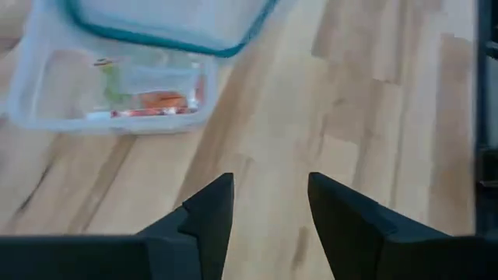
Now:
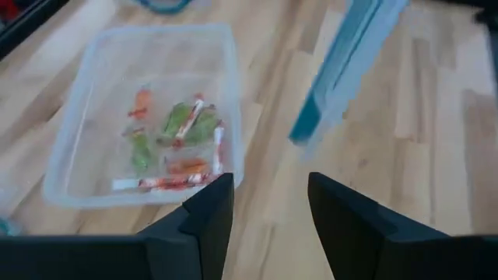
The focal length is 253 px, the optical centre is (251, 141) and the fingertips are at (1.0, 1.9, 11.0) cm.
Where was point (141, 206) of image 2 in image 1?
[116, 136]
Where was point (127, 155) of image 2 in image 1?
[100, 85]
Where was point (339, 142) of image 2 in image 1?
[317, 81]
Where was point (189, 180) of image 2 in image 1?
[165, 112]
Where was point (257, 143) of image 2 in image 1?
[234, 81]
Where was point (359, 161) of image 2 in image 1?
[336, 100]
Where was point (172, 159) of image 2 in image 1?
[147, 90]
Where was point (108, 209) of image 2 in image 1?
[83, 137]
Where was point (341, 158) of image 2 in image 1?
[318, 96]
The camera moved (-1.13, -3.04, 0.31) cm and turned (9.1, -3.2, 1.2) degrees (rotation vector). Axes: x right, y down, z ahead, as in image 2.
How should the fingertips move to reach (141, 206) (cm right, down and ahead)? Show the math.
In image 1: (116, 136)
Lens distortion: small
Without the rotation = (116, 136) rotated by (-9.1, 3.2, -1.2) degrees = (133, 179)
Shift in y = 179 - 206 = -27 px
Pixels from centre = 179 - 141 = 38 px
Depth = (focal length * move down - pixels from centre * move ahead) / shift = (253 * (-3.04) - 38 * 0.31) / (-27) = (-769.12 - 11.78) / (-27) = -780.9 / (-27) = 28.9 cm
Right of the camera: about -12.7 cm
Down from the camera: about 7.5 cm
Offset = (right, down, depth) - fingertips = (-12.7, 7.5, 28.9) - (1.0, 1.9, 11.0) = (-13.7, 5.6, 17.9) cm
Between the fingers? no
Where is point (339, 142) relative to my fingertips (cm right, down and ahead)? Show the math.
In image 1: (317, 81)
Lens distortion: small
Without the rotation = (317, 81) rotated by (-9.1, 3.2, -1.2) degrees = (330, 120)
Shift in y = 120 - 142 = -22 px
Pixels from centre = 120 - 141 = -21 px
Depth = (focal length * move down - pixels from centre * move ahead) / shift = (253 * (-3.04) - (-21) * 0.31) / (-22) = (-769.12 - (-6.51)) / (-22) = -762.61 / (-22) = 34.7 cm
Right of the camera: about 12.2 cm
Down from the camera: about 0.2 cm
Offset = (right, down, depth) - fingertips = (12.2, 0.2, 34.7) - (1.0, 1.9, 11.0) = (11.2, -1.7, 23.7) cm
Between the fingers? no
